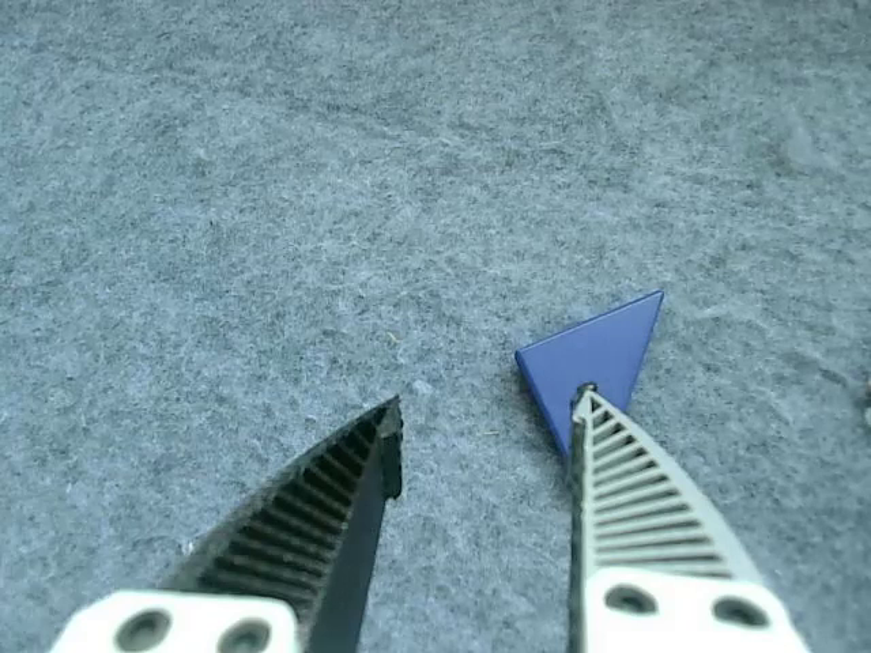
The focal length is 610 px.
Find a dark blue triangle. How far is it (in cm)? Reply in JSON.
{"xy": [595, 362], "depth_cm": 17.2}
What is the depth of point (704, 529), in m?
0.08
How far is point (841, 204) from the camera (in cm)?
19.1
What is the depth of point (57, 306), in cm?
20.4
